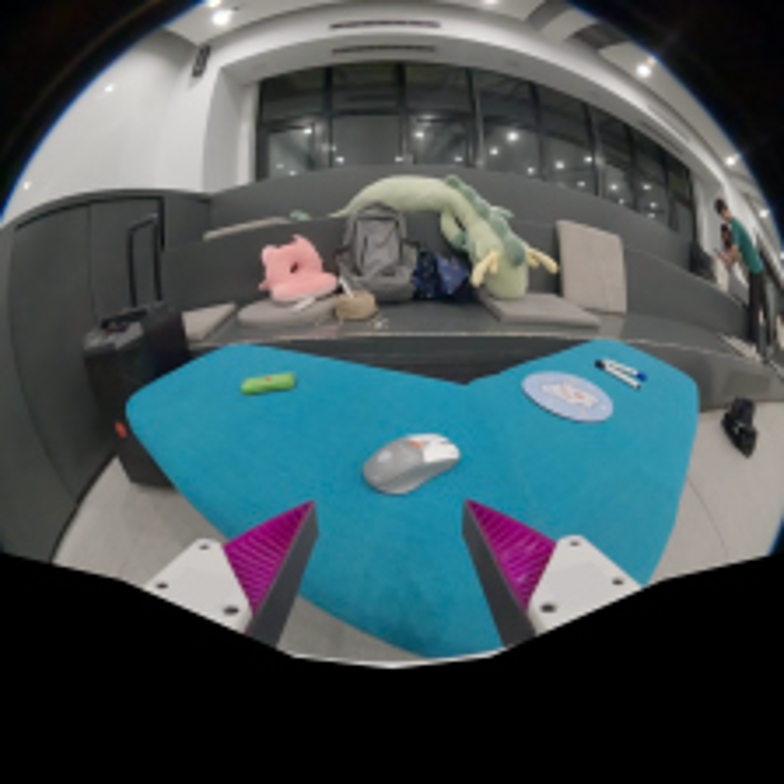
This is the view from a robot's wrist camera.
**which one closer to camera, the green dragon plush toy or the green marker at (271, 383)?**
the green marker

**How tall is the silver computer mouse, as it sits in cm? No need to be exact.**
about 3 cm

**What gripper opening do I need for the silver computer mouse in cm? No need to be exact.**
about 6 cm

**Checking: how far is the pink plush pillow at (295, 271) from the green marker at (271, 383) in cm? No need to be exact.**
about 87 cm

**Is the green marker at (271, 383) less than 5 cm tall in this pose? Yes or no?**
yes

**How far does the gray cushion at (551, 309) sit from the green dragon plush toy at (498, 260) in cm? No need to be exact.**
about 29 cm

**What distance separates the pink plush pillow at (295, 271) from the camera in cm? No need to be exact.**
about 126 cm

